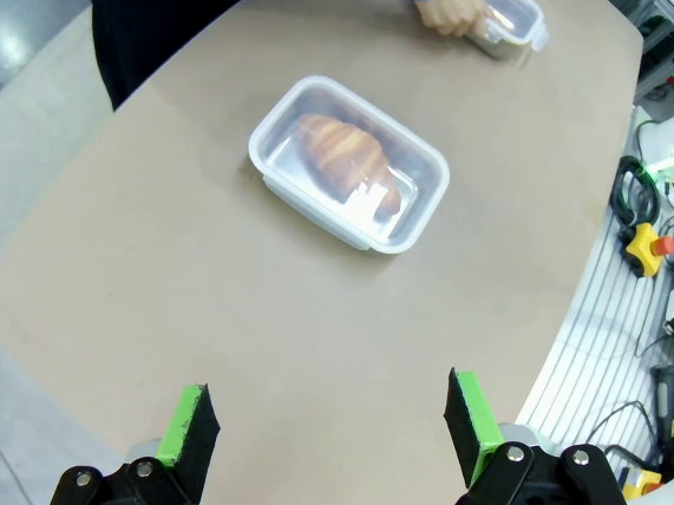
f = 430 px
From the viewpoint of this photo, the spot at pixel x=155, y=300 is 408 mm away.
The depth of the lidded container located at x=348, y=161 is 440 mm.
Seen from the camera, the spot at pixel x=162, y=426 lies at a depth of 381 mm.
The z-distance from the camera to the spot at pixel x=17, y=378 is 1096 mm.
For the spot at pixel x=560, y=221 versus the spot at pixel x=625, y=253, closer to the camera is the spot at pixel x=560, y=221.
